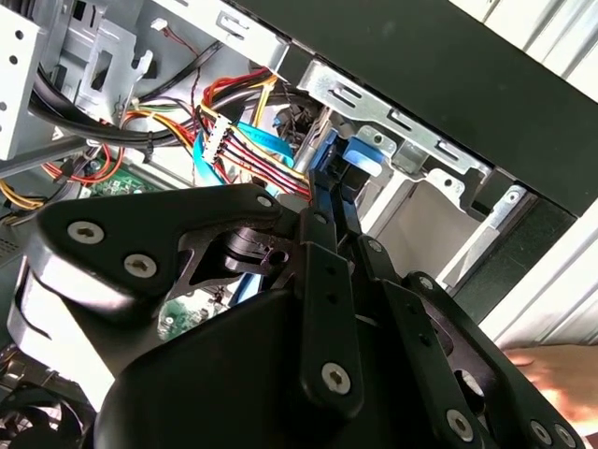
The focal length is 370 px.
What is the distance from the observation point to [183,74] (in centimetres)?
29.4

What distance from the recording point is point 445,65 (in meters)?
0.128

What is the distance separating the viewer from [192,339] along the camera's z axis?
6.9 cm

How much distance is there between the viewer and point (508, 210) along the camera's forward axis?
152 mm

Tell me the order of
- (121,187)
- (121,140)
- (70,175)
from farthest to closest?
(121,187), (70,175), (121,140)

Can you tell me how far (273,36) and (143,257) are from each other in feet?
0.317

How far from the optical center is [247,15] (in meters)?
0.129

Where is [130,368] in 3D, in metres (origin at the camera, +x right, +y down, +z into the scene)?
(-0.028, 0.024, 0.061)

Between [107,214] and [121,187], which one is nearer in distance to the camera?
[107,214]

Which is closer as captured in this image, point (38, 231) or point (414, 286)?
point (38, 231)

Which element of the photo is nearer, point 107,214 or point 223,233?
point 107,214

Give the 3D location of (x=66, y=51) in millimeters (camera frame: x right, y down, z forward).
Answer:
(-180, -133, 285)

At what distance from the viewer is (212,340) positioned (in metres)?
0.071

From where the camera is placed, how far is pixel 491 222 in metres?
0.155

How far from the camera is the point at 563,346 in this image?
371 mm

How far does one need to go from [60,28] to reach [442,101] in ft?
0.931

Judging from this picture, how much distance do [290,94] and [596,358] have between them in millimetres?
388

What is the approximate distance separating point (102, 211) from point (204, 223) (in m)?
0.023

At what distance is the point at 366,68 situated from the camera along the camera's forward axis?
130mm

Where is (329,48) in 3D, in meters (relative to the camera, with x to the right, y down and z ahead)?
(0.011, -0.061, 0.128)

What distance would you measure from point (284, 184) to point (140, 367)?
11.4 centimetres

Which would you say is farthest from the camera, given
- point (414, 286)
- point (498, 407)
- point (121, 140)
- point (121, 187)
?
point (121, 187)

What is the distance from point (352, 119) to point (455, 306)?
0.084m
